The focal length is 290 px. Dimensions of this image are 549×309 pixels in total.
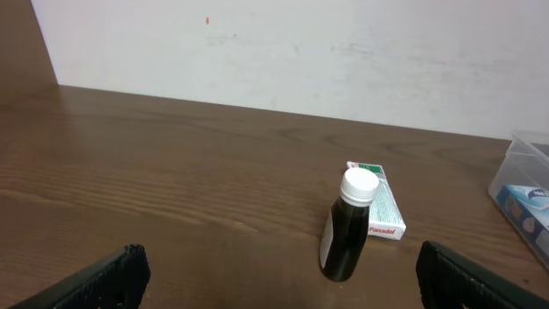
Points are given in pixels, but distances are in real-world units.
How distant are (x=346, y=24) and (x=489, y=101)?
0.33 m

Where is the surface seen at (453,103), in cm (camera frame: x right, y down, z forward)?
(35.9, -10.2, 56.6)

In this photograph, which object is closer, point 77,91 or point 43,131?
point 43,131

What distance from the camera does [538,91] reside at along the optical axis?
0.53 m

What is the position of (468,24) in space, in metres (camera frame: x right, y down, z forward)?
(0.339, -0.228, 0.490)

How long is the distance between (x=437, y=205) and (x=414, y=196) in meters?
0.03

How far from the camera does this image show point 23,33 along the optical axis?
56.3 cm

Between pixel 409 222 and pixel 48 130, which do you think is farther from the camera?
pixel 48 130

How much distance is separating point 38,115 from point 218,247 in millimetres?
467

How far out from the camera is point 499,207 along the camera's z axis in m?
0.40

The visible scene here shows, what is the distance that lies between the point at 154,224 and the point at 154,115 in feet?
0.99

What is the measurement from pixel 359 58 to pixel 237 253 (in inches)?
16.85

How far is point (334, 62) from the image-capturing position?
21.75 inches

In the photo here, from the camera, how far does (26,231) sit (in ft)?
0.98

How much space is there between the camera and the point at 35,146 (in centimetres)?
43.5

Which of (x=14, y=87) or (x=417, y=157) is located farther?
(x=14, y=87)

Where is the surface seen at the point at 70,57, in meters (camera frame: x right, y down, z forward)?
(-0.444, -0.211, 0.616)

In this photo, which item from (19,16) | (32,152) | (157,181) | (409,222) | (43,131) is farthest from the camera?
(19,16)

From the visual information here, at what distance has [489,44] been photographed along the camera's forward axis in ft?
1.65

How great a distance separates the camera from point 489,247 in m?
0.33

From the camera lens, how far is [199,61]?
58.5 cm

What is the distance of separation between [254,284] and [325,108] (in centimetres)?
42.3

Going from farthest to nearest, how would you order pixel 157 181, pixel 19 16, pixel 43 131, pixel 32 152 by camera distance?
1. pixel 19 16
2. pixel 43 131
3. pixel 32 152
4. pixel 157 181
